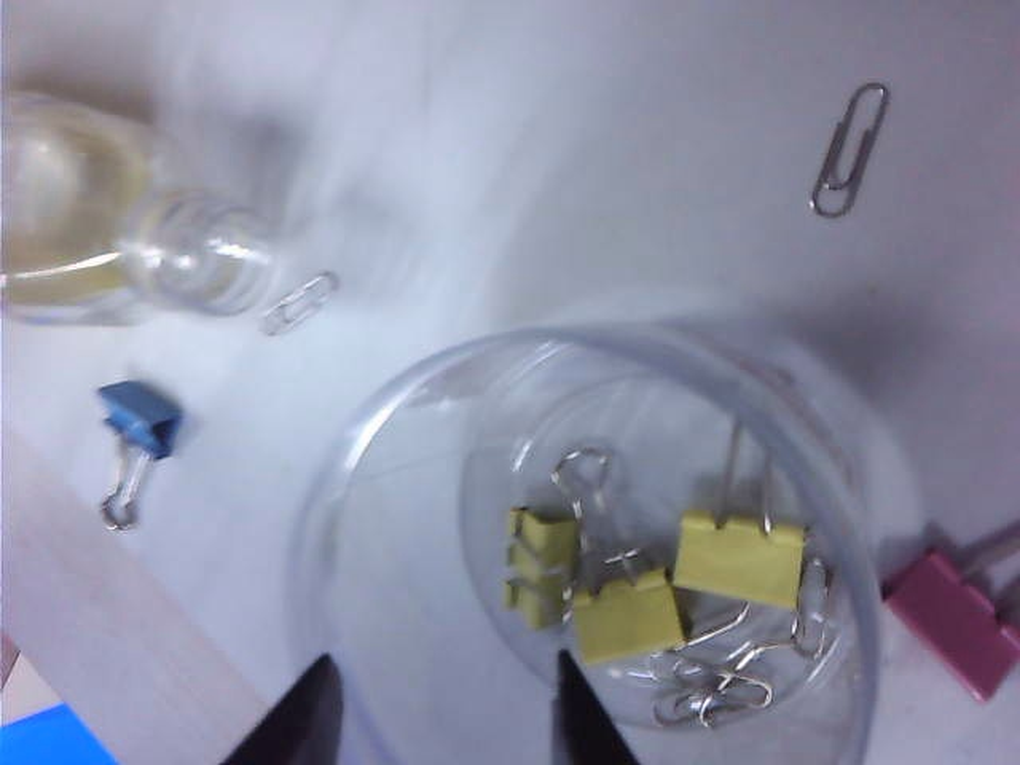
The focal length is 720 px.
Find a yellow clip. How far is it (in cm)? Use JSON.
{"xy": [738, 561], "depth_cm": 15.8}
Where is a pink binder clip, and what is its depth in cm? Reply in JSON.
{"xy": [944, 609], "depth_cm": 14.9}
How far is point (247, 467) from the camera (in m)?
0.225
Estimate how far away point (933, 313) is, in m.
0.152
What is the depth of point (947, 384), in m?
0.151
